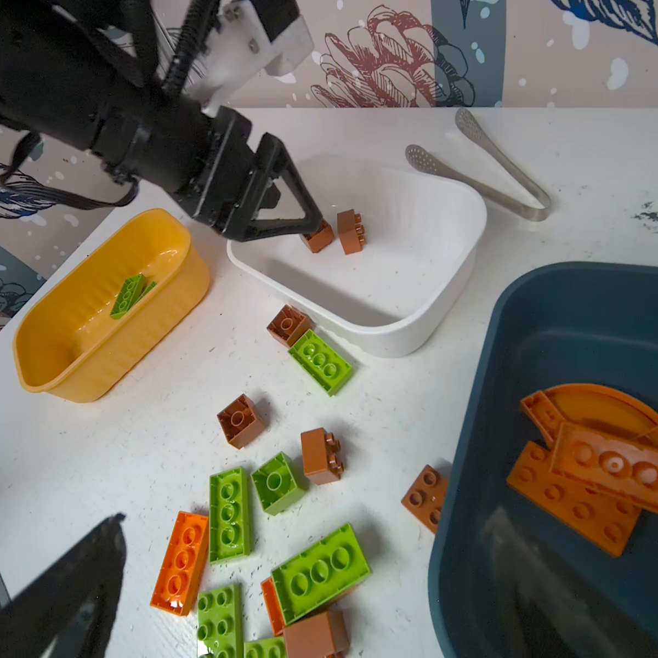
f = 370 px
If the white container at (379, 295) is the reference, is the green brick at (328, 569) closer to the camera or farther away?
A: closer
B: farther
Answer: A: closer
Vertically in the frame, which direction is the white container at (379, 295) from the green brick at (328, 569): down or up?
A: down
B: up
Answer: B: up
